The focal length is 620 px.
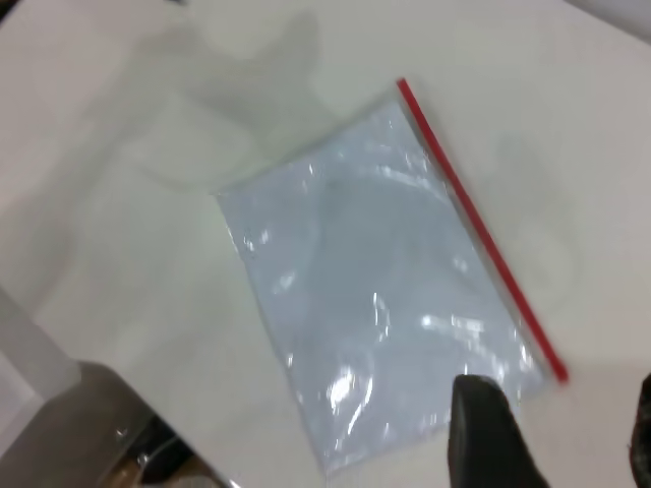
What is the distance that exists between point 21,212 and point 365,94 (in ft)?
1.396

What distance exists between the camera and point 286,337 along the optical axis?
0.604 m

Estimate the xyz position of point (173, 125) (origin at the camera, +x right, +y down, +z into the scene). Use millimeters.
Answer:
(-165, -140, 700)

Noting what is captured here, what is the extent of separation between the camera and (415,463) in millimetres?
547

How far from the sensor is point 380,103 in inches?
24.93

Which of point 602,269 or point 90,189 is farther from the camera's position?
point 90,189

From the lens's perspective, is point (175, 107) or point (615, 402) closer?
point (615, 402)

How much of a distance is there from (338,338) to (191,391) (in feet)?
0.527

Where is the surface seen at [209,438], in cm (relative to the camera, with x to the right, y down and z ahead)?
(-10.8, 18.5, 60.6)

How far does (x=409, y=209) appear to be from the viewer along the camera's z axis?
23.45 inches

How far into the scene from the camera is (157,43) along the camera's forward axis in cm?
73.3

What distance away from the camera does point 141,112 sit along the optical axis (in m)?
0.717

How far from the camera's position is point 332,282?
60.2 cm

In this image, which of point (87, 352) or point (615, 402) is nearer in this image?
point (615, 402)

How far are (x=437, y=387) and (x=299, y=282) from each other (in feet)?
0.544

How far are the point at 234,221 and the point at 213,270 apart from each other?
5.7 centimetres

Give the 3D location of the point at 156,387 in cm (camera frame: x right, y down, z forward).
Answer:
(-16.7, 14.2, 63.4)

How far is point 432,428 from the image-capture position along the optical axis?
546mm

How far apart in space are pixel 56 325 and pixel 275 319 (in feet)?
0.843

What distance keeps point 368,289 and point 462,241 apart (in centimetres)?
9.8

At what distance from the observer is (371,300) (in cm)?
58.7
